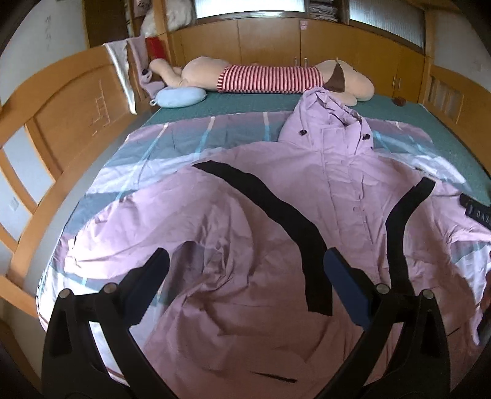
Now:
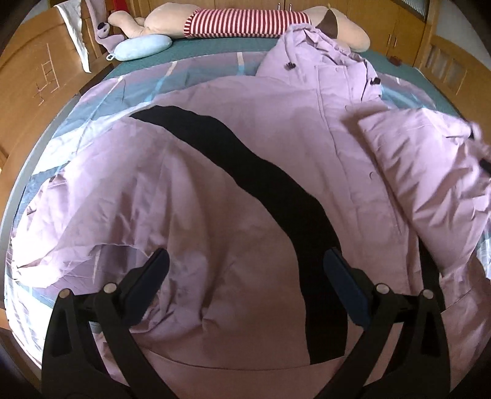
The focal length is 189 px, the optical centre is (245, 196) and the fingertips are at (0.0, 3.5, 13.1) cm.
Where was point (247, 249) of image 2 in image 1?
[273, 249]
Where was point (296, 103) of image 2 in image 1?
[306, 162]
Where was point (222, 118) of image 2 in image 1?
[257, 174]
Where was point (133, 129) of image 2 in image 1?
[199, 176]
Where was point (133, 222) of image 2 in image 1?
[208, 232]
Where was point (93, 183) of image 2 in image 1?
[169, 208]
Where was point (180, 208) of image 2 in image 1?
[236, 225]
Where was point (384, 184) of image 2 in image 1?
[363, 214]
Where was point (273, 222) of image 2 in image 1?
[288, 236]
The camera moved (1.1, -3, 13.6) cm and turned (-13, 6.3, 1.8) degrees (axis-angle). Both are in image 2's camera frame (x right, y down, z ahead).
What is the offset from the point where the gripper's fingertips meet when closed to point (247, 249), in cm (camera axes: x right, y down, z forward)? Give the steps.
Same point in image 1: (273, 249)
Lens distortion: small
Corrected for the turn = (273, 249) rotated by (13, -6.3, -1.8) degrees = (252, 204)
Disparity in y = 204 - 249 = -45 px
Pixels from centre = 204 - 196 = 8 px
Depth = (focal length * move down - pixels from centre * move ahead) / disparity = (189 * (-3) - 8 * 13.6) / (-45) = (-567 - 108.8) / (-45) = -675.8 / (-45) = 15.0 cm
Right of the camera ≈ 0.2 cm
Down from the camera ≈ 4.4 cm
Offset = (right, down, depth) - fingertips = (0.2, 4.4, 15.0) - (0.0, 3.5, 13.1) = (0.2, 0.9, 1.9) cm
Would the fingertips close on that exact spot? no
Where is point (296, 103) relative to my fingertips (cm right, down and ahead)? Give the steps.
Same point in image 1: (306, 162)
Lens distortion: too large to triangulate
Depth ≈ 25.4 cm
Right of the camera ≈ 7.7 cm
Down from the camera ≈ -14.0 cm
Offset = (right, down, depth) - fingertips = (7.7, -14.0, 25.4) - (0.0, 3.5, 13.1) = (7.7, -17.5, 12.3) cm
Would the fingertips close on that exact spot? no
